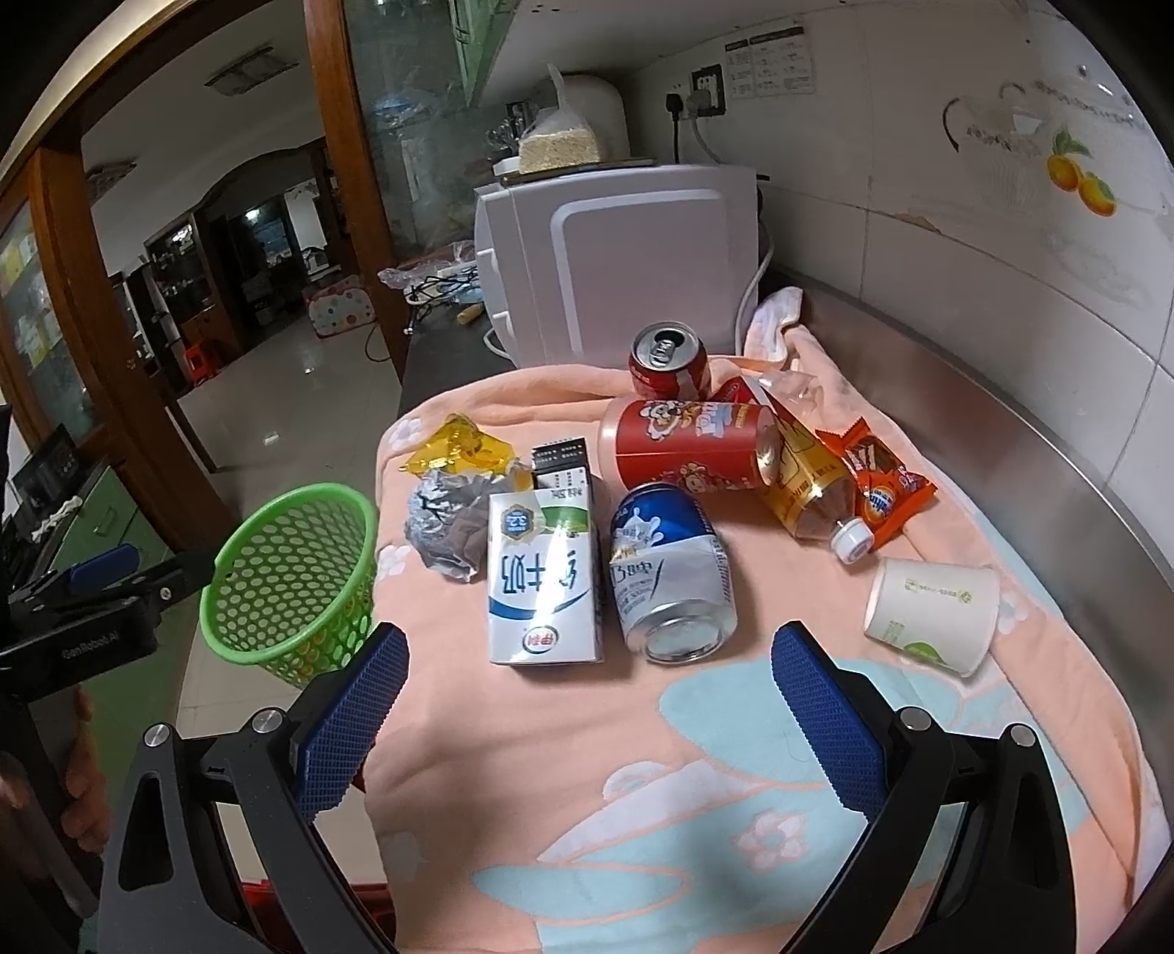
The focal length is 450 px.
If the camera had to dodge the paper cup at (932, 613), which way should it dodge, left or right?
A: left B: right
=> A
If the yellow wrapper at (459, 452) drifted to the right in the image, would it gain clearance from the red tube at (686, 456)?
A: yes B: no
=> B
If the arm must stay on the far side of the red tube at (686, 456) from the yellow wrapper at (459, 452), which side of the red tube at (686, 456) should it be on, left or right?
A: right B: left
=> A
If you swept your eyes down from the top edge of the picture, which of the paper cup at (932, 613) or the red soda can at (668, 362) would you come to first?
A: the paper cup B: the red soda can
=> B
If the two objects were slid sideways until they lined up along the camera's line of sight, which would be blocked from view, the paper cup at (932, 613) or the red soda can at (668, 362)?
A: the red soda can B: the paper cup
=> A
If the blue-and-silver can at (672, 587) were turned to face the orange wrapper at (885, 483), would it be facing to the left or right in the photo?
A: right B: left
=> A
